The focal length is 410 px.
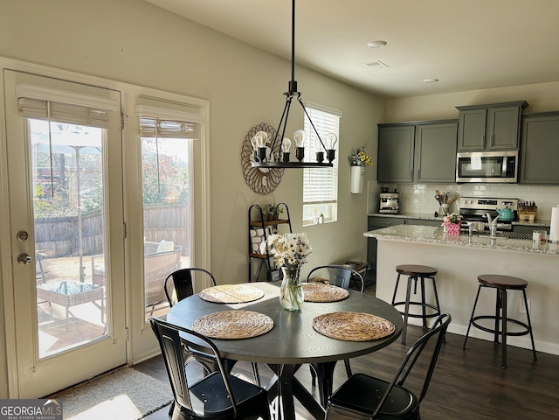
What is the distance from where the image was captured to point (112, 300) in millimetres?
3113

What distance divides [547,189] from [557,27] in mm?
2829

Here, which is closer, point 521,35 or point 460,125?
point 521,35

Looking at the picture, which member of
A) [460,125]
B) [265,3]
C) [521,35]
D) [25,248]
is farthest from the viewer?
[460,125]

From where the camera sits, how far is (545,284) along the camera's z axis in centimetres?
364

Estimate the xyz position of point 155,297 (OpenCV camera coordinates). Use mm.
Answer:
(-1058, 746, 3459)

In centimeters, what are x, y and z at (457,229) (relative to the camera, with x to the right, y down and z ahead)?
(184, 20, 421)

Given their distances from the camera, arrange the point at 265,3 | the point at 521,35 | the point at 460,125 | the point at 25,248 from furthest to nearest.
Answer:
the point at 460,125 > the point at 521,35 > the point at 265,3 > the point at 25,248

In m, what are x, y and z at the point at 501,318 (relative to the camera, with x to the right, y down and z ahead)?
(1.88, 0.92, 3.45)

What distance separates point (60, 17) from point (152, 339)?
250cm

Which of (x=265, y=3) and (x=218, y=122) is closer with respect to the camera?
(x=265, y=3)

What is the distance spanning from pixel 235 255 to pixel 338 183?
2262 mm

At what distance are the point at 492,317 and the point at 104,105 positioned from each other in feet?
12.0

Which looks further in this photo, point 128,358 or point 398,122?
point 398,122

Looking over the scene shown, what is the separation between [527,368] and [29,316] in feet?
12.3

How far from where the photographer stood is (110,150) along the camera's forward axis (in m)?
3.02

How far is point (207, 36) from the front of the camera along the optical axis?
12.1 feet

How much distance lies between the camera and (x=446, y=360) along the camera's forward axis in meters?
3.47

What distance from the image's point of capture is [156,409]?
2650 millimetres

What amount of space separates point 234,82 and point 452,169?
3.78 meters

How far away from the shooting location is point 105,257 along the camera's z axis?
10.1 ft

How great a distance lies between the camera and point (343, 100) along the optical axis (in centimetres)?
579

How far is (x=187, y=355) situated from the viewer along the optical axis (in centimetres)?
339
